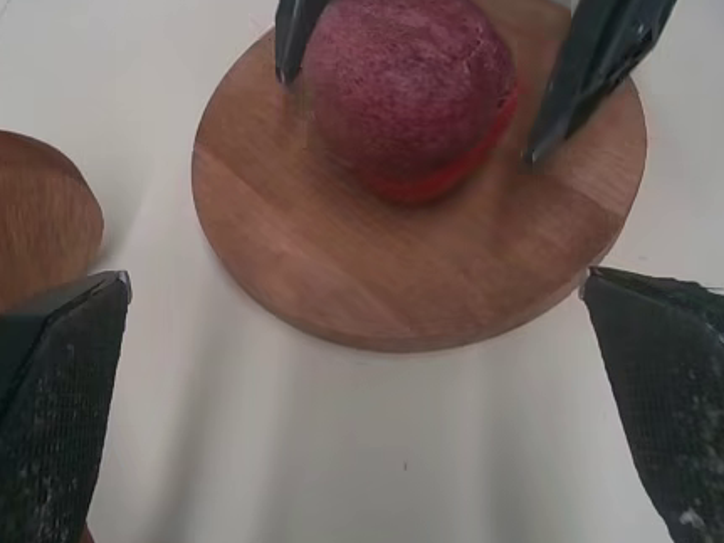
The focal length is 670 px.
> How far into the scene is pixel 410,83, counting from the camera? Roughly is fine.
Depth: 16 cm.
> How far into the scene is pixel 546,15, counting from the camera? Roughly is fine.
Depth: 22 cm.
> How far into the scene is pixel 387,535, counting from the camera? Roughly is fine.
Depth: 17 cm.
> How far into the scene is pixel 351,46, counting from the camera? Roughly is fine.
Depth: 16 cm.
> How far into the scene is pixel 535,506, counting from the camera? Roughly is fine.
Depth: 17 cm.
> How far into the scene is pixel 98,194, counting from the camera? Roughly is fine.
Depth: 23 cm.
